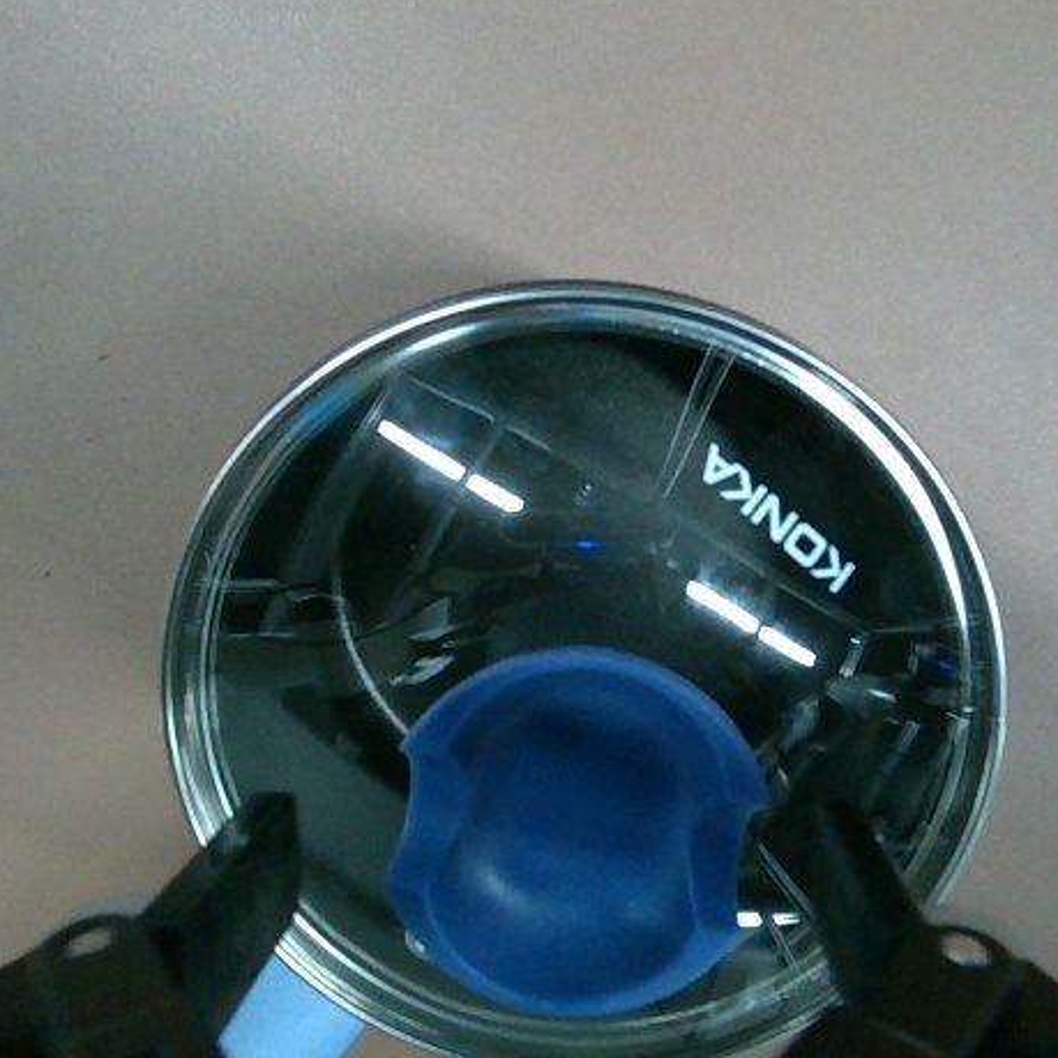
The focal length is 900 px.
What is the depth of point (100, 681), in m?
0.267
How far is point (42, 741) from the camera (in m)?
0.271
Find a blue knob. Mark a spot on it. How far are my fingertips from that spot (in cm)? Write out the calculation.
Where the fingertips would meet: at (557, 852), depth ~ 16.4 cm
Blue knob: at (572, 828), depth ~ 15.3 cm
Ahead = object depth - fingertip depth = 15.3 - 16.4 = -1.1 cm
Right of the fingertips ~ 0.3 cm
Down from the fingertips ~ -0.8 cm
Total distance = sqrt(ahead**2 + right**2 + down**2) = sqrt((-1.1)**2 + 0.3**2 + (-0.8)**2) = 1.4 cm
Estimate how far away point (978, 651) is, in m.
0.175
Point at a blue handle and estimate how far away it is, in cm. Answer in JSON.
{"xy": [296, 1026], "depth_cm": 20.3}
